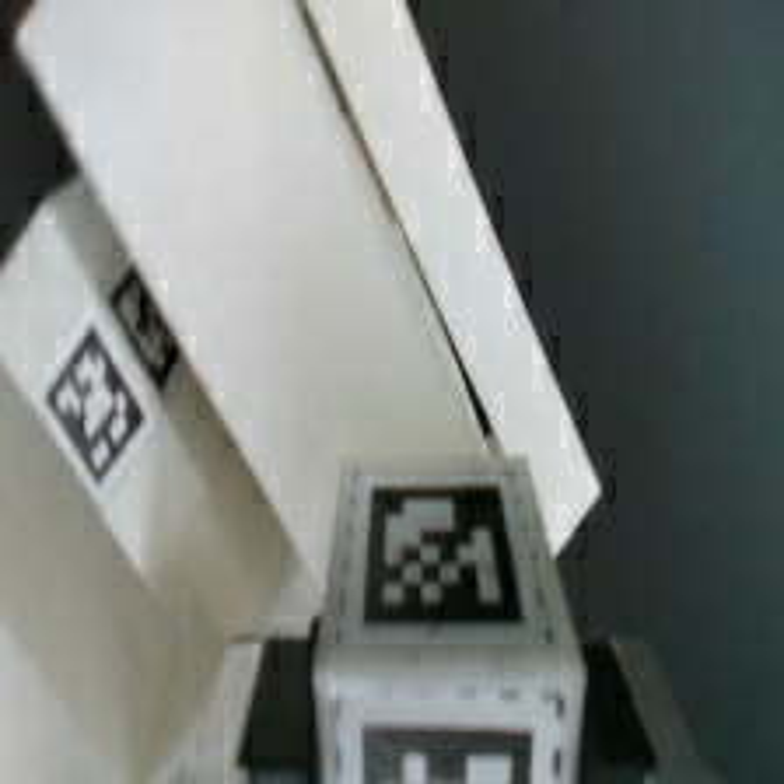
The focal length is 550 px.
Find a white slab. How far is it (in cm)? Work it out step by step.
Pixel: (372, 47)
Opposite edges: (427, 276), (497, 246)
Size in the image = √((497 − 427)² + (276 − 246)²) = 76 px
Real size ≈ 2.2 cm
Depth = focal length × real size ÷ size in the image = 550 × 2.2 ÷ 76 = 15.9 cm
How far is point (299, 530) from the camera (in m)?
0.10
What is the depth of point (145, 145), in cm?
8.2
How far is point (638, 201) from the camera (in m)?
0.20
